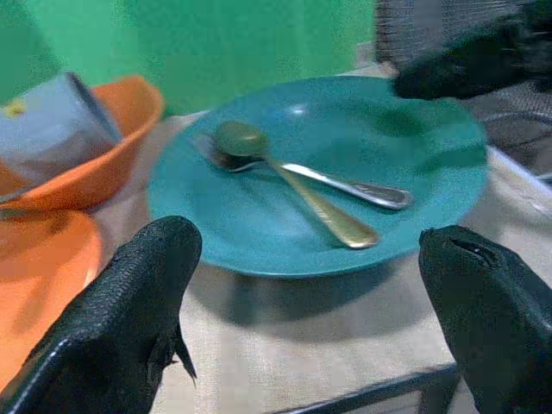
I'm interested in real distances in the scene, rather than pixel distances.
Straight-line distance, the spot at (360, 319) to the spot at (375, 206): 75 millimeters.
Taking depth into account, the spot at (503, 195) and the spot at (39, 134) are 323 millimeters apart.
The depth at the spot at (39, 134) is 254 millimeters.
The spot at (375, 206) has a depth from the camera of 224 millimeters.
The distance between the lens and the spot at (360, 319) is 181 millimeters.
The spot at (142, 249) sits 76 millimeters from the camera.
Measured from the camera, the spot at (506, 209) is 216 millimeters away.
